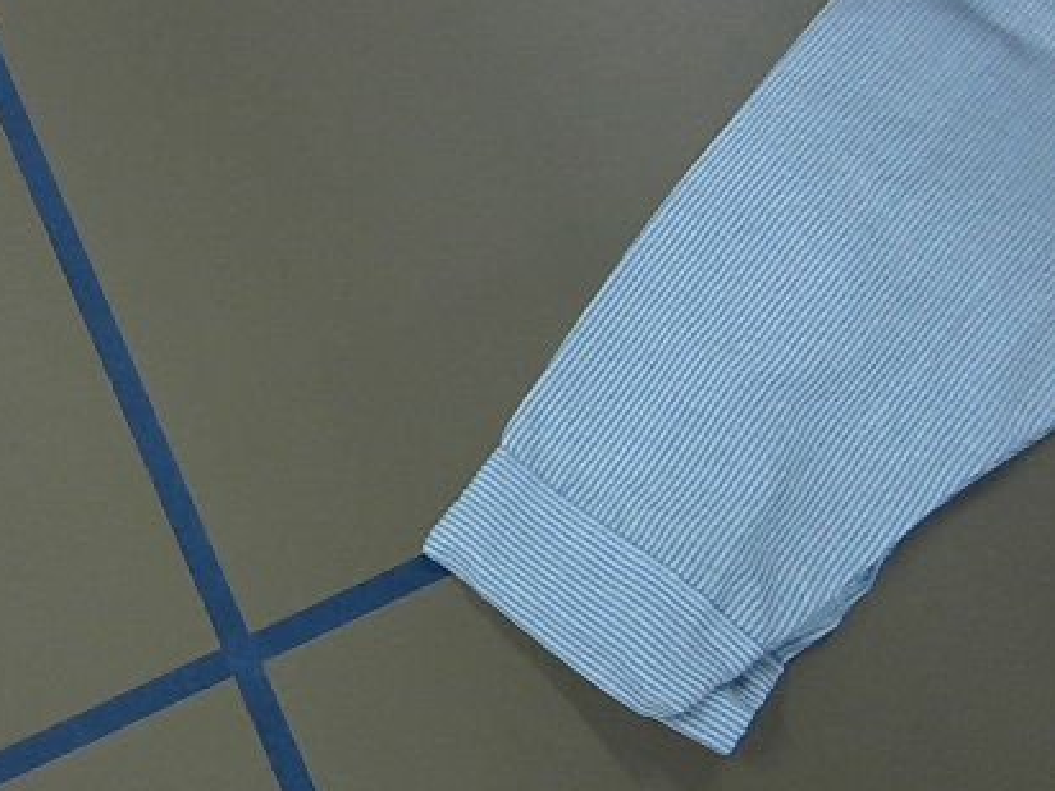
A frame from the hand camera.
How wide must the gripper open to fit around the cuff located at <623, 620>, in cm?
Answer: About 4.4 cm.
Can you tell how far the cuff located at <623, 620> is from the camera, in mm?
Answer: I'd estimate 378 mm.
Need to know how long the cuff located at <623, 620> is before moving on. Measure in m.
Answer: 0.113 m end to end.
